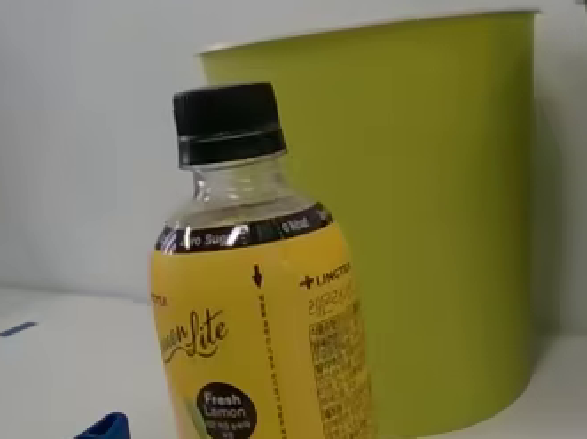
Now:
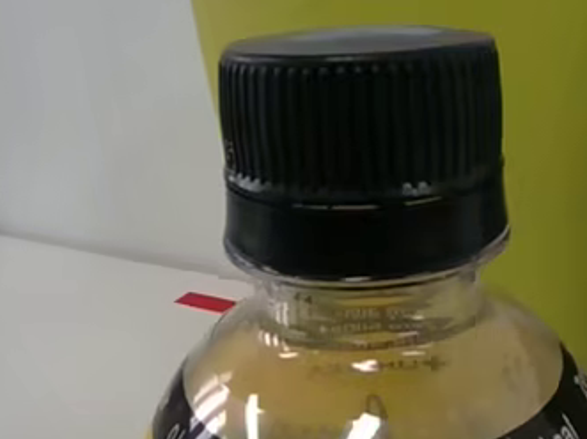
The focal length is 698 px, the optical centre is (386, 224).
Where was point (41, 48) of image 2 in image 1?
[105, 138]
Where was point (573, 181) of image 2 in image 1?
[461, 185]
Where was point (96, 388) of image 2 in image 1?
[152, 384]
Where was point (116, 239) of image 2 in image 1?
hidden
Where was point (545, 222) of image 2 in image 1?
[445, 214]
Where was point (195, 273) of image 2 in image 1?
hidden
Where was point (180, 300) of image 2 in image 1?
hidden
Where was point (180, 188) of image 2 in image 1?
hidden
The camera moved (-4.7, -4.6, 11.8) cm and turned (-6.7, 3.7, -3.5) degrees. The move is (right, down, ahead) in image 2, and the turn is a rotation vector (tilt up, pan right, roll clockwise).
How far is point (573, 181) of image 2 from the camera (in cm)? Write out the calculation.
Same point in image 1: (461, 185)
Lens distortion: small
Without the rotation = (461, 185) rotated by (6.7, -3.7, 3.5) degrees = (421, 106)
Disparity in x = 421 - 573 = -152 px
Pixels from centre = 421 - 386 = 35 px
Depth = (focal length · move right - pixels from centre · move ahead) / disparity = (698 · (-4.7) - 35 · 11.8) / (-152) = (-3280.6 - 413) / (-152) = -3693.6 / (-152) = 24.3 cm
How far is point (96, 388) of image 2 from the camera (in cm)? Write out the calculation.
Same point in image 1: (152, 384)
Lens distortion: small
Without the rotation = (152, 384) rotated by (6.7, -3.7, 3.5) degrees = (99, 287)
Disparity in y = 287 - 388 = -101 px
Pixels from centre = 287 - 224 = 63 px
Depth = (focal length · move down - pixels from centre · move ahead) / disparity = (698 · (-4.6) - 63 · 11.8) / (-101) = (-3210.8 - 743.4) / (-101) = -3954.2 / (-101) = 39.2 cm
